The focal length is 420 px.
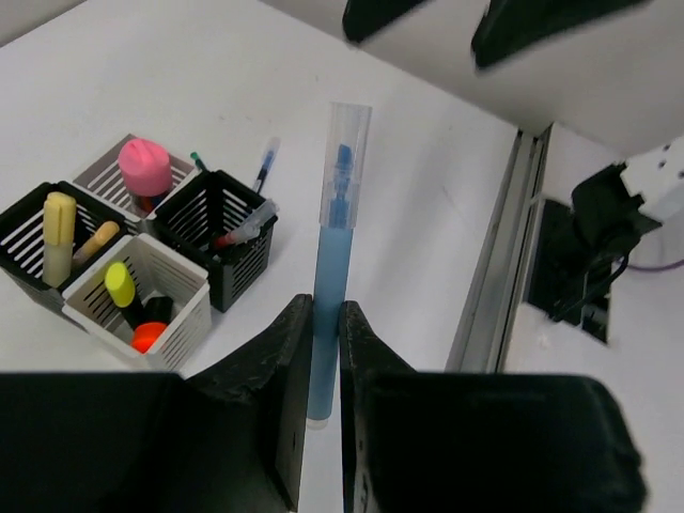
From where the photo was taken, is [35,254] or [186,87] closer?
[35,254]

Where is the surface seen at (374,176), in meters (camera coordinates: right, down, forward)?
(0.045, -0.116, 0.586)

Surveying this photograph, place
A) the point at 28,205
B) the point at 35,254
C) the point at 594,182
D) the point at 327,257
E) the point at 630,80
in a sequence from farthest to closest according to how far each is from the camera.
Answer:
the point at 630,80 → the point at 594,182 → the point at 35,254 → the point at 28,205 → the point at 327,257

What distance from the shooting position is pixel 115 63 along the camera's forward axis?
0.585 meters

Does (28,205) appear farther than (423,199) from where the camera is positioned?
No

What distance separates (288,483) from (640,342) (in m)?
0.607

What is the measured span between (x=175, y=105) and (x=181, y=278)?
31.6cm

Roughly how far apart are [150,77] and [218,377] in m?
0.631

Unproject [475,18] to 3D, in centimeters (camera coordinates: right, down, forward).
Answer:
(21.3, -38.7, 66.6)

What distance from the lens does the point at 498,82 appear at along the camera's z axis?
0.730m

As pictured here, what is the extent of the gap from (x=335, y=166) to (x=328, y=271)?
0.034 metres

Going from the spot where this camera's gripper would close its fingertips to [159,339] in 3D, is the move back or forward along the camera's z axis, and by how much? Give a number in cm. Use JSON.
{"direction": "forward", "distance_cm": 16.2}

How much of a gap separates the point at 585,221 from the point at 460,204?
0.163 meters

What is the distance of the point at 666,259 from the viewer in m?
0.632

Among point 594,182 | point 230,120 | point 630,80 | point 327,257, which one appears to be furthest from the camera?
point 630,80

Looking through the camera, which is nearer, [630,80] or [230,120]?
[230,120]

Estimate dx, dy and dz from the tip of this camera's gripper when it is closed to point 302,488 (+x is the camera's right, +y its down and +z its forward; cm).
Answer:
(-2.9, 19.0, 22.7)

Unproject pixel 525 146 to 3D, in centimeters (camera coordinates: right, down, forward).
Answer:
(31.5, -19.5, 71.8)

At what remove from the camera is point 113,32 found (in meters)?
0.615

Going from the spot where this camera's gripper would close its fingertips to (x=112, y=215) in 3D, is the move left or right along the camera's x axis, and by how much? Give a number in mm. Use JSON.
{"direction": "left", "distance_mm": 188}

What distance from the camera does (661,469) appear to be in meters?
0.462

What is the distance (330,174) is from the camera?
13.2 cm

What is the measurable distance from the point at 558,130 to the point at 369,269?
0.472 metres

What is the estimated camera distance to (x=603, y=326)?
21.41 inches

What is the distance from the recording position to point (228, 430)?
0.049 meters

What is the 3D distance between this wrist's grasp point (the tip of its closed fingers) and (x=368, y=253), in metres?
0.373

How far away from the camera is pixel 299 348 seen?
0.110 meters
